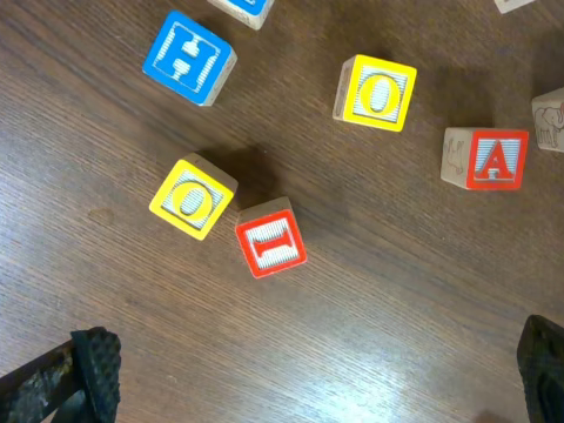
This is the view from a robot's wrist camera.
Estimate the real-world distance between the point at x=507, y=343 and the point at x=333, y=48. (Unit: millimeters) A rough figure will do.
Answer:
221
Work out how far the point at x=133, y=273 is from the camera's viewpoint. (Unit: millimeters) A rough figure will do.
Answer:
227
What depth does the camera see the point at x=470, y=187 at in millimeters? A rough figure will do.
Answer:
188
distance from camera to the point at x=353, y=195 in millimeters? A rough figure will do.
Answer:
218
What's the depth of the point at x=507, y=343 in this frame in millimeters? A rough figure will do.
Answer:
247
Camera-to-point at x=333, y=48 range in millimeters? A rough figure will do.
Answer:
198
